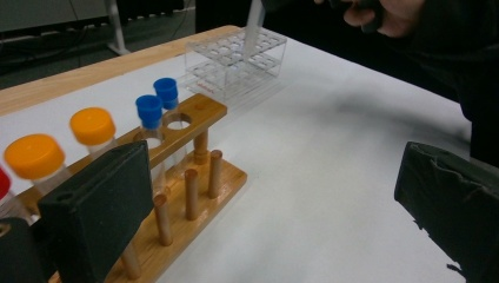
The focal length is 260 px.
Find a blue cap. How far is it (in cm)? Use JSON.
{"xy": [147, 103], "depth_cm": 16.5}
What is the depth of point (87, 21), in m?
1.925
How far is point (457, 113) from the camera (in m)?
0.459
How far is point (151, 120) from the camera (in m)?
0.168
